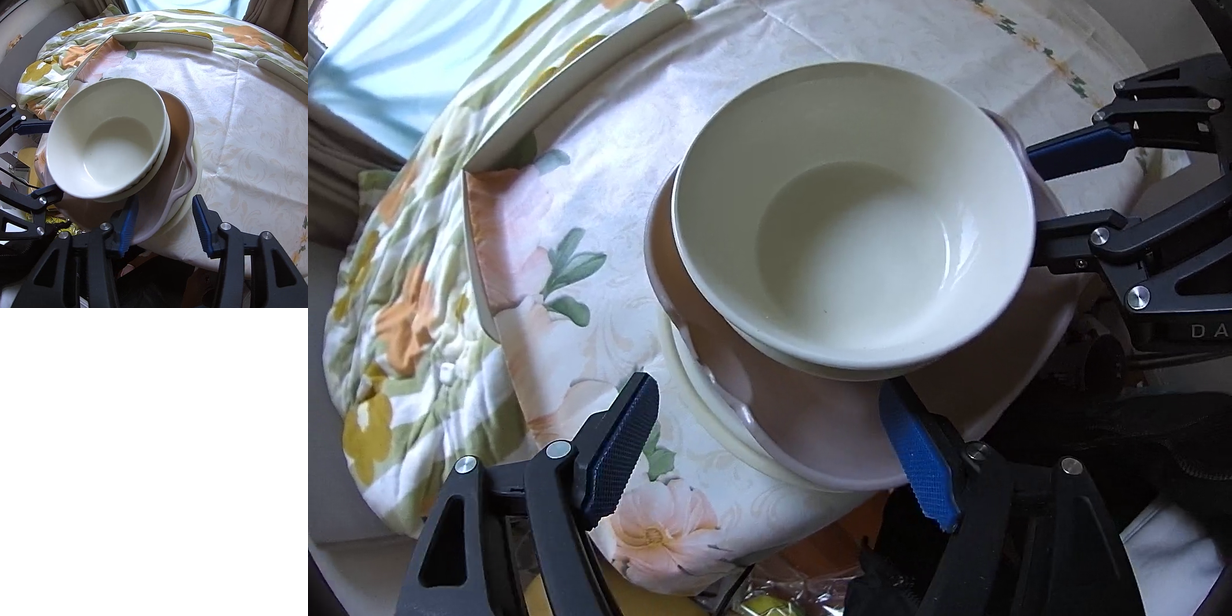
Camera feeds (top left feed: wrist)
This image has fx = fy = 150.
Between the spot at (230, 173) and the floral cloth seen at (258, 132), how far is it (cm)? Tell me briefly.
The distance from the floral cloth seen at (258, 132) to the spot at (230, 173) is 7.9 centimeters.
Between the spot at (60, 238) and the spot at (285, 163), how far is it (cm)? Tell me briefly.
The distance from the spot at (285, 163) to the spot at (60, 238) is 26.7 centimeters.
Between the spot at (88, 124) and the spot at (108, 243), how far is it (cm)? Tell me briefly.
The distance from the spot at (108, 243) to the spot at (88, 124) is 12.7 centimeters.
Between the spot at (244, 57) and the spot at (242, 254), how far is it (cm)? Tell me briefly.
The distance from the spot at (242, 254) to the spot at (244, 57) is 32.6 centimeters.
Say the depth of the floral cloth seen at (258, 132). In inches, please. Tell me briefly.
The z-distance from the camera to the floral cloth seen at (258, 132) is 6.7 inches.
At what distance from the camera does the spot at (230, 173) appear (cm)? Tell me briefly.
From the viewpoint of this photo, the spot at (230, 173) is 16.4 centimeters away.
